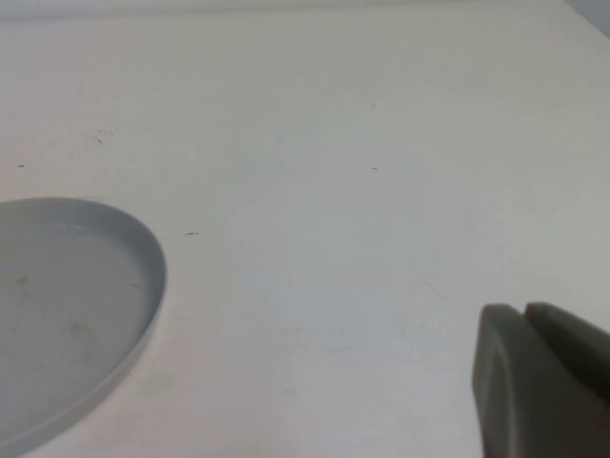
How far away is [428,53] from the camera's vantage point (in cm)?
59.3

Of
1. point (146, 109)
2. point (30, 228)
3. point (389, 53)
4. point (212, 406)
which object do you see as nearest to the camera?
point (212, 406)

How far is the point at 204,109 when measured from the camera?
20.03 inches

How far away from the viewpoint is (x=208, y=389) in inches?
11.17

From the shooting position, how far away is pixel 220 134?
47.6cm

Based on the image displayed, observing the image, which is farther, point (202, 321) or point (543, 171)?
point (543, 171)

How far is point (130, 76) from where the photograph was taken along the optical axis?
22.12 inches

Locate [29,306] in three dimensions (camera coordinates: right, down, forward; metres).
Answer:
(-0.152, 0.036, 0.324)

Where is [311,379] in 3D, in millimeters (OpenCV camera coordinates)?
(4, 68, 287)

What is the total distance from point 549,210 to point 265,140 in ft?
0.717

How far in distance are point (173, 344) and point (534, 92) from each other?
399mm

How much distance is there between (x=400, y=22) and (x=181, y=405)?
533mm

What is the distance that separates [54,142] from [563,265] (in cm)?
38.7

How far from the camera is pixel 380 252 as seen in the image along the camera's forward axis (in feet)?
1.180

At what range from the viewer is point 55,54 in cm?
60.6

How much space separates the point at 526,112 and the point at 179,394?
0.377 m

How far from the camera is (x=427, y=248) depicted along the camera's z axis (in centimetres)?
36.2

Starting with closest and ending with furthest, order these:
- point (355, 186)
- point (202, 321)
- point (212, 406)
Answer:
point (212, 406) < point (202, 321) < point (355, 186)

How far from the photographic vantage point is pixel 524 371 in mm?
88

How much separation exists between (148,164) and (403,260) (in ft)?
0.694

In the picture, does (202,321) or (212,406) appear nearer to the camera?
(212,406)

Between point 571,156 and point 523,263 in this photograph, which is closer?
point 523,263

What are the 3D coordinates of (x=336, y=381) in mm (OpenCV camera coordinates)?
(17, 69, 287)
